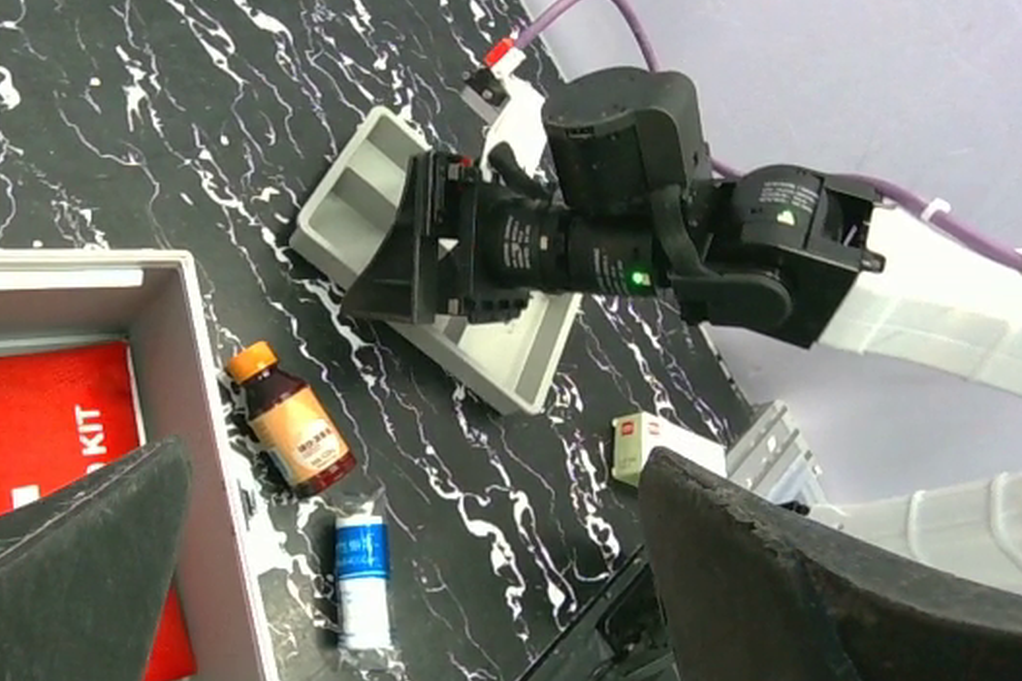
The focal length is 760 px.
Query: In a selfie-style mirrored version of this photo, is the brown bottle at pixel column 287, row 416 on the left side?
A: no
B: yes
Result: A: no
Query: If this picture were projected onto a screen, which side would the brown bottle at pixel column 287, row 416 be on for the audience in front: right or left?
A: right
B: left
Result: B: left
